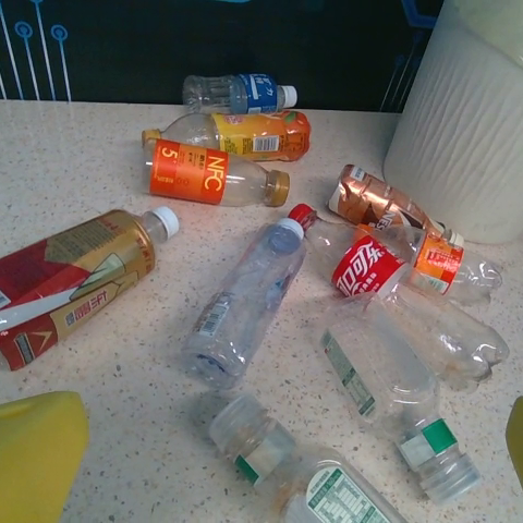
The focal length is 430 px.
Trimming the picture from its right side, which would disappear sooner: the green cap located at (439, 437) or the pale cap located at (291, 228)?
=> the green cap
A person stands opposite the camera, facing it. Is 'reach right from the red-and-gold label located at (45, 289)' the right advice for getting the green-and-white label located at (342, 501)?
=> no
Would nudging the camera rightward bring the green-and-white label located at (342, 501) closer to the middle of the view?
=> yes
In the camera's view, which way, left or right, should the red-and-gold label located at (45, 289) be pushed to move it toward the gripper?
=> right
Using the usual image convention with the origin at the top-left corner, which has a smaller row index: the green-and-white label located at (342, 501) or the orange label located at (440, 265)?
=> the orange label
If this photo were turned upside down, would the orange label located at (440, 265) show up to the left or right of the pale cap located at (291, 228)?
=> left
